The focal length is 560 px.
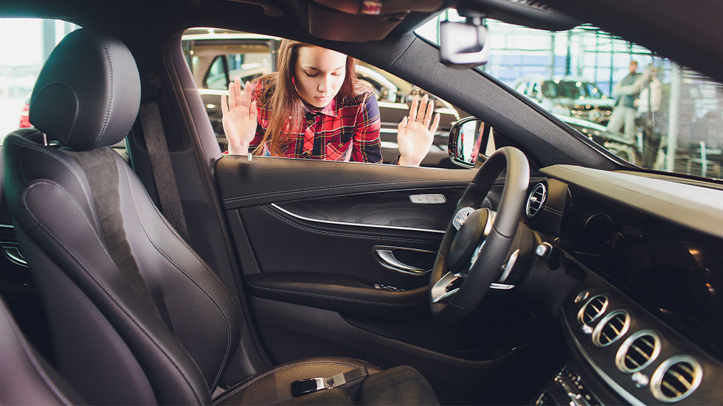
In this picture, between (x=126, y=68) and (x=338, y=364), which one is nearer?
(x=126, y=68)

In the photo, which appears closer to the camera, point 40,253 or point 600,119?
point 40,253

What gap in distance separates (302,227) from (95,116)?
86cm

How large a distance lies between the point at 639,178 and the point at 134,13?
4.96ft

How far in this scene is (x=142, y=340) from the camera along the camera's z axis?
3.91 feet

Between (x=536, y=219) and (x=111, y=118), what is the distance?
111 centimetres

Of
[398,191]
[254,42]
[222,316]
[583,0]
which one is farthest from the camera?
[254,42]

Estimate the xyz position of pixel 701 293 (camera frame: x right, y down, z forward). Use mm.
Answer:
(619, 165, 1018)

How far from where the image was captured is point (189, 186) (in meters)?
1.91

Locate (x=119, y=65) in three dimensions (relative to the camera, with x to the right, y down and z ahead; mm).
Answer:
(-550, -314, 1271)

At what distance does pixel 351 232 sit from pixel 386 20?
0.75 metres

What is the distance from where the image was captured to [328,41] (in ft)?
5.67

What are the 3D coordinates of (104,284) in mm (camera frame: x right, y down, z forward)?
(-537, 171, 1166)

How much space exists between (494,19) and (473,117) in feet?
1.52

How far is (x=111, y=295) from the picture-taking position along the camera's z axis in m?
1.17

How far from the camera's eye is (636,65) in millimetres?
885

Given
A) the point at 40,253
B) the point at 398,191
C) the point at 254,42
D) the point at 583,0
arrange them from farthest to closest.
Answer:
the point at 254,42 → the point at 398,191 → the point at 40,253 → the point at 583,0

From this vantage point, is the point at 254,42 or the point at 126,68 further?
the point at 254,42

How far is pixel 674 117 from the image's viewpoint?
1.58 meters

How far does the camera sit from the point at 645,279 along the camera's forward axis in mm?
1170

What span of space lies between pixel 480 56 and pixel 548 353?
80 cm

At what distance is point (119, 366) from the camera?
121 centimetres

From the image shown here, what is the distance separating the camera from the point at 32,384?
110 centimetres
